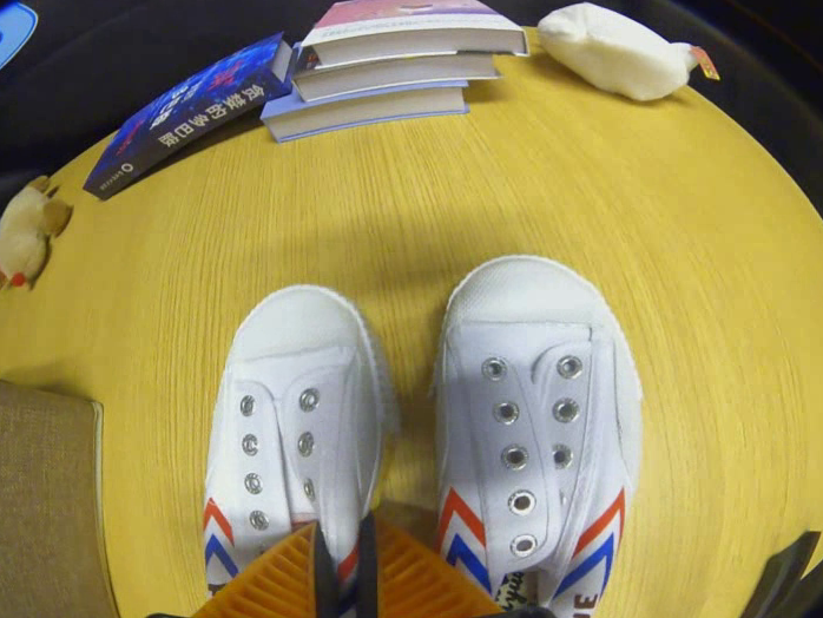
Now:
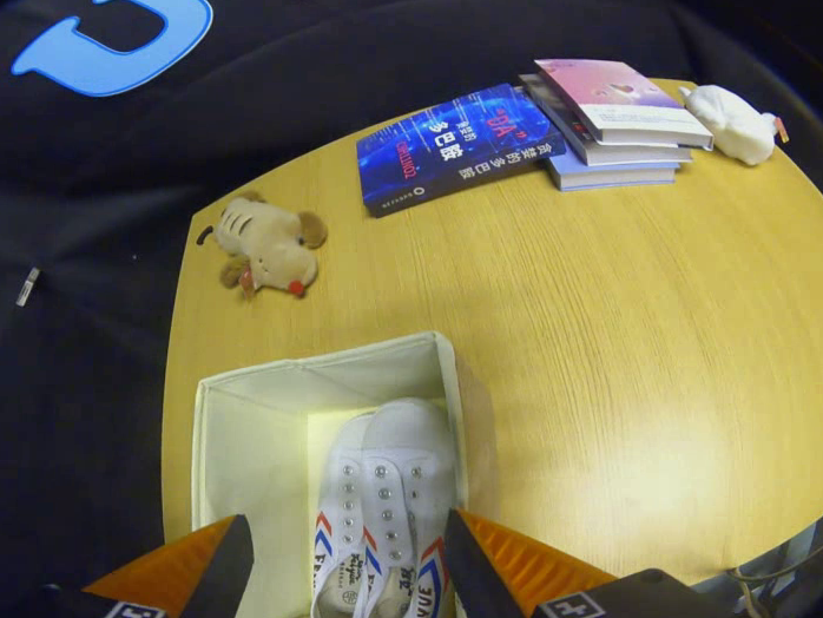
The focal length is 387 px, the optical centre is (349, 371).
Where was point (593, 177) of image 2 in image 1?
[316, 117]
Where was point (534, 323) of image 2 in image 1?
[161, 323]
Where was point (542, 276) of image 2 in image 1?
[193, 258]
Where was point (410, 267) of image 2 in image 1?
[96, 255]
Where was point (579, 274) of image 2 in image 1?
[235, 251]
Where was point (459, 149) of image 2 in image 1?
[168, 113]
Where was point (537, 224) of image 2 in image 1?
[223, 190]
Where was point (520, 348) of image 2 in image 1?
[140, 356]
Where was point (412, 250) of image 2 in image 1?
[105, 235]
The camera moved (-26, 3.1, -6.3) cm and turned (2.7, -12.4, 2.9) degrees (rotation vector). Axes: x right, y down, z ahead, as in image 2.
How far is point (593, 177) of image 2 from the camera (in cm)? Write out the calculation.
Match in image 1: (316, 117)
Lens distortion: too large to triangulate
Estimated depth ≈ 31.8 cm
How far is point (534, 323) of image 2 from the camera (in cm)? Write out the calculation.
Match in image 1: (161, 323)
Lens distortion: too large to triangulate
Estimated depth ≈ 34.4 cm
